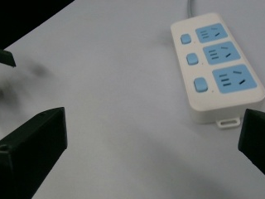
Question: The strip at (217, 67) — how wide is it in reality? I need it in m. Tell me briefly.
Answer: The strip at (217, 67) has a width of 0.071m.

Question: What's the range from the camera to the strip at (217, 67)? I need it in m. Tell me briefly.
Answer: Relative to the camera, the strip at (217, 67) sits at a depth of 0.200m.

